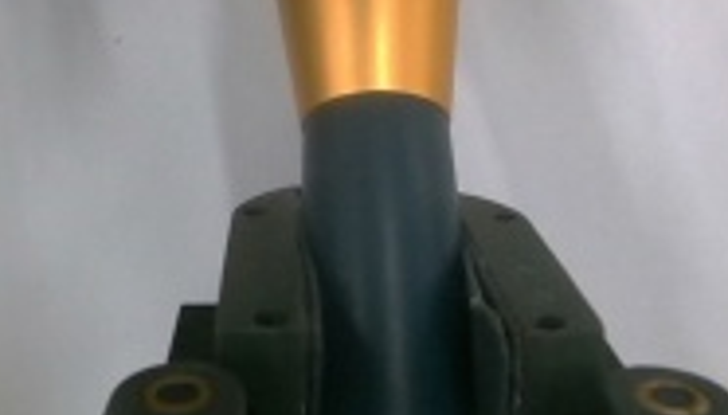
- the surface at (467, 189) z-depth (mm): 156
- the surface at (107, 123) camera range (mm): 161
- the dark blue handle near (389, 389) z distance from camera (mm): 73
